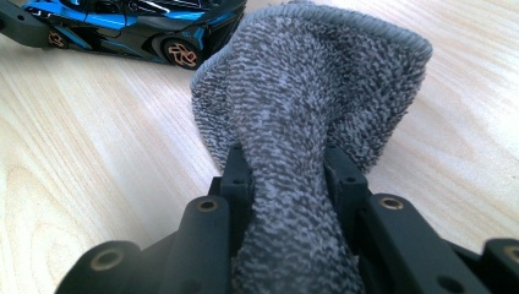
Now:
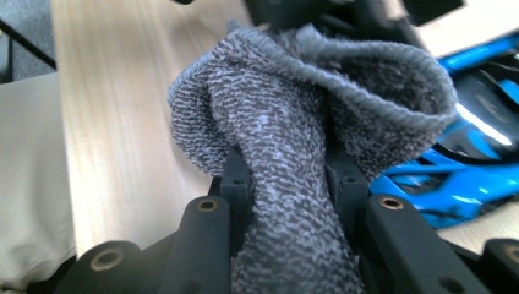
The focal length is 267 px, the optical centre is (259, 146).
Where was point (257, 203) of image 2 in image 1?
moved
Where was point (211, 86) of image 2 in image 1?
moved
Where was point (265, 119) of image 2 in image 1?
moved
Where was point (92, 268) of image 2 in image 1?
on the gripper
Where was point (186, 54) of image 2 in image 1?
out of view
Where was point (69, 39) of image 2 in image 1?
out of view
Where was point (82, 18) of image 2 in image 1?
out of view
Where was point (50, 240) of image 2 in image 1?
out of view
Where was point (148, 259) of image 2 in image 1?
on the gripper
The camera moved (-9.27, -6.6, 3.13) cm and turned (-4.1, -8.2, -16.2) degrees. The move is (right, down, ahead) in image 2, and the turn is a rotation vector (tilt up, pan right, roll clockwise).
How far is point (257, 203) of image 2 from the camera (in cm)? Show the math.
Same point in image 1: it moved, so can't triangulate
Depth by eye ≈ 7.3 cm
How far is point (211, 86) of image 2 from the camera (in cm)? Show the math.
Same point in image 1: it moved, so can't triangulate
Depth by eye ≈ 8.7 cm
